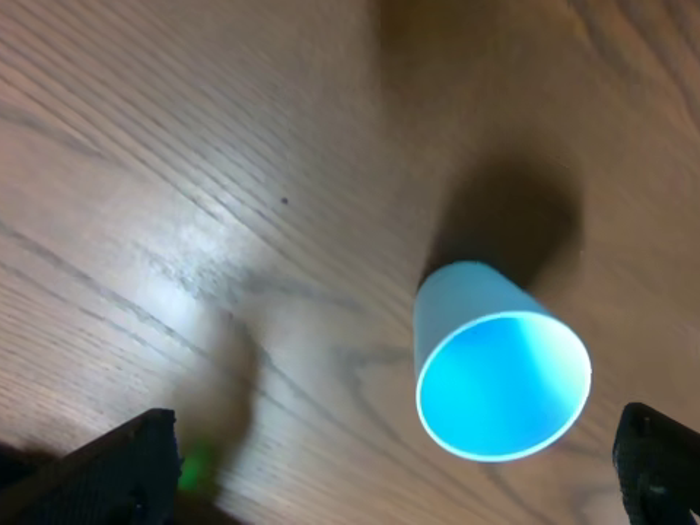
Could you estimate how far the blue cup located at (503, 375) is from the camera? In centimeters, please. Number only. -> 25
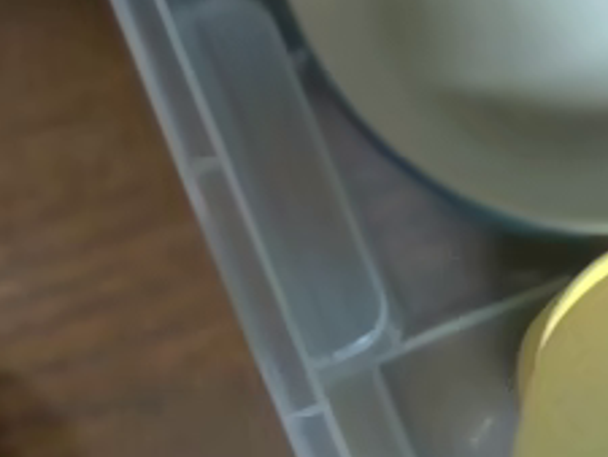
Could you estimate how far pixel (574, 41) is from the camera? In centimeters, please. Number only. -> 28
